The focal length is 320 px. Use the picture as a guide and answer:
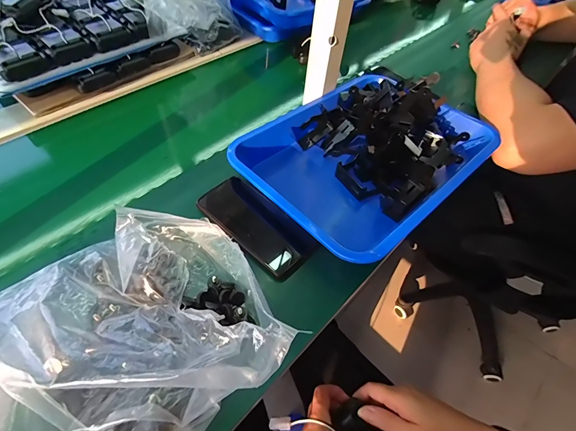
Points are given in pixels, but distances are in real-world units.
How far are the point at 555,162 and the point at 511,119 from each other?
0.304 ft

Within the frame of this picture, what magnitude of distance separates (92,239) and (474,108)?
0.683m

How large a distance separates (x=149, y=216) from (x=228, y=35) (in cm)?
56.3

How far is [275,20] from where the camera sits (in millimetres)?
703

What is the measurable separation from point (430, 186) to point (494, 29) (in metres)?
0.472

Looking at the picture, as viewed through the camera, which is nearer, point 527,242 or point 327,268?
point 327,268

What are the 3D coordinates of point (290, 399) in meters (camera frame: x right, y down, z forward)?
(0.005, 0.450, 0.789)

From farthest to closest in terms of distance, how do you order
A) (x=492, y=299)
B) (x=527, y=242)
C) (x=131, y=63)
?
(x=492, y=299)
(x=527, y=242)
(x=131, y=63)

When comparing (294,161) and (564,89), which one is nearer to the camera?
(294,161)

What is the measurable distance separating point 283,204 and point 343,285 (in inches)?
5.14

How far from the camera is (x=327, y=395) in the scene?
400 millimetres

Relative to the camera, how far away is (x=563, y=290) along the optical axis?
64.9cm

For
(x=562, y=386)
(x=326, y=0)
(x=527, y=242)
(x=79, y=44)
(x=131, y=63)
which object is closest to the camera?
(x=326, y=0)

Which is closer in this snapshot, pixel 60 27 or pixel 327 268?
pixel 327 268

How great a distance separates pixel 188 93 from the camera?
74.4cm

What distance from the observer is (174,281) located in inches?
13.09

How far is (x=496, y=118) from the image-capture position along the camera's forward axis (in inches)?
21.26

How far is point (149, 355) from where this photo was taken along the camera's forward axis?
24.9cm

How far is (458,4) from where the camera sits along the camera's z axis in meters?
1.206

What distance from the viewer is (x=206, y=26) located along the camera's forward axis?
26.59 inches

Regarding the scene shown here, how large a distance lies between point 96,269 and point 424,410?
38.7 centimetres

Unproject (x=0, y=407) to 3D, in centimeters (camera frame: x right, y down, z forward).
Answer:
(-23.9, 15.9, 26.3)

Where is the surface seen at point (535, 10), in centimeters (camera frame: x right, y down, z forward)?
(56.1, -46.6, 72.5)
